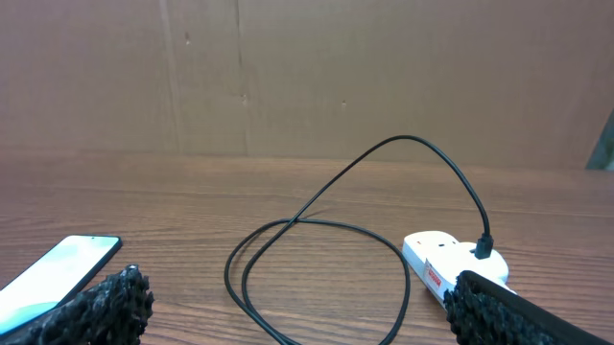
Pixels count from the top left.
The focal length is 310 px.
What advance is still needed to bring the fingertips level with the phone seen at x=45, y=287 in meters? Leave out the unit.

0.168

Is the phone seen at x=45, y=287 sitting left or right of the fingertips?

left

